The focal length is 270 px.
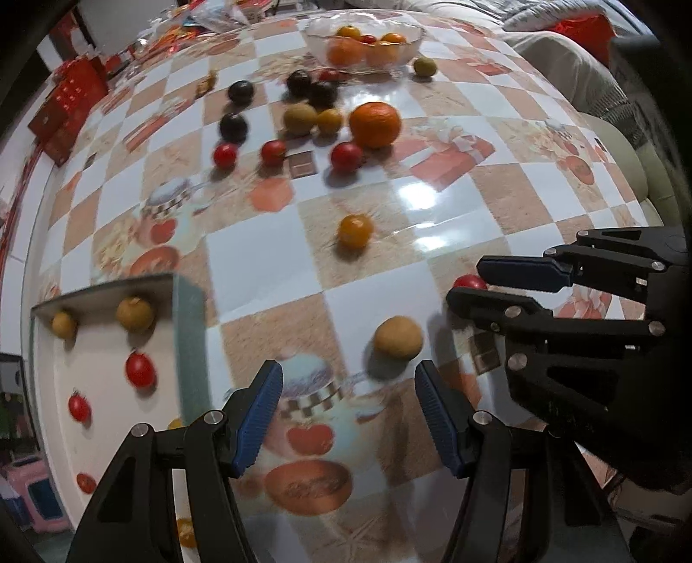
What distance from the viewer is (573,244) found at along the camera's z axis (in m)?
0.102

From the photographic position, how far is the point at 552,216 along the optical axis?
6.83 inches

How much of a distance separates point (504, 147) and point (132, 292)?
0.320 meters

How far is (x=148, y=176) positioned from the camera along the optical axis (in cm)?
17.5

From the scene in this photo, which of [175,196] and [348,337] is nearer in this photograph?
[348,337]

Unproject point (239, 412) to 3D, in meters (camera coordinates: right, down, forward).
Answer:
(-0.037, 0.039, 0.079)

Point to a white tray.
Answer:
[104,416]

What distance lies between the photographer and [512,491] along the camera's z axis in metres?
0.122

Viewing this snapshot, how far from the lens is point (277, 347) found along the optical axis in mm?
146

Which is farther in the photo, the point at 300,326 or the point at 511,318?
the point at 300,326

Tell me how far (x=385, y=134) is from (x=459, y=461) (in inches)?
7.39

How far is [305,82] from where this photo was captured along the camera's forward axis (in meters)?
0.182

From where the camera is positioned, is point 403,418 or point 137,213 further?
point 137,213

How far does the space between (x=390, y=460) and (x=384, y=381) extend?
0.049 metres

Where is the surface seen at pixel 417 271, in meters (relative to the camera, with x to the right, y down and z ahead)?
(0.042, -0.015, 0.158)

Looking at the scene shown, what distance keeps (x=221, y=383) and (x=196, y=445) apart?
87 mm

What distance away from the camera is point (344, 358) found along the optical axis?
5.75 inches

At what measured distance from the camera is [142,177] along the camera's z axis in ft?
0.575
